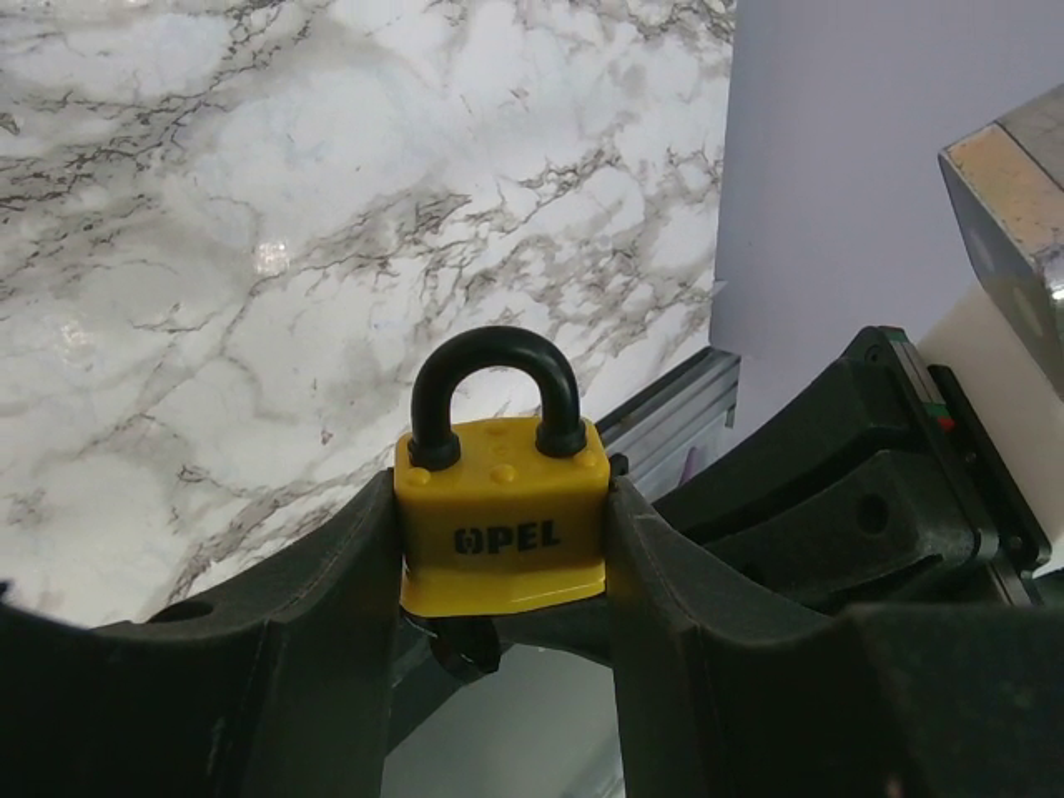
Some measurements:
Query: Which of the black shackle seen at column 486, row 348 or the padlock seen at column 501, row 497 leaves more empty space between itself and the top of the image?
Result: the padlock
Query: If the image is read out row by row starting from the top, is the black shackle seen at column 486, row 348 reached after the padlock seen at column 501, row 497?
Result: no
